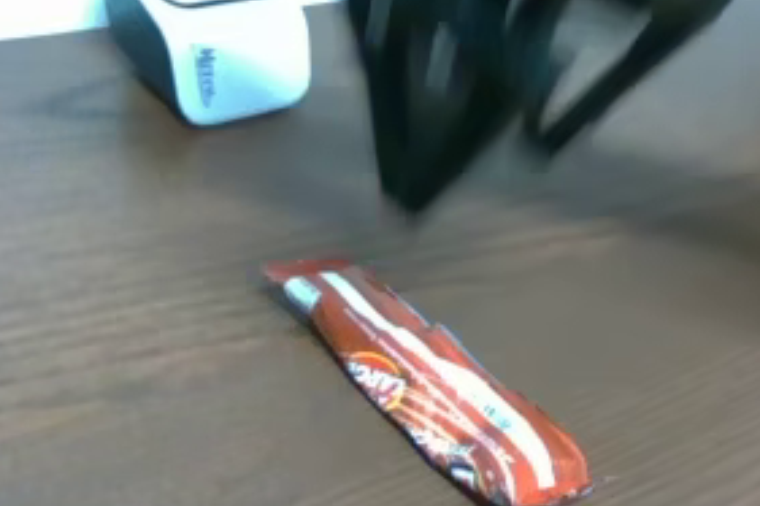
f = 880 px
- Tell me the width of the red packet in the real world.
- 43 mm
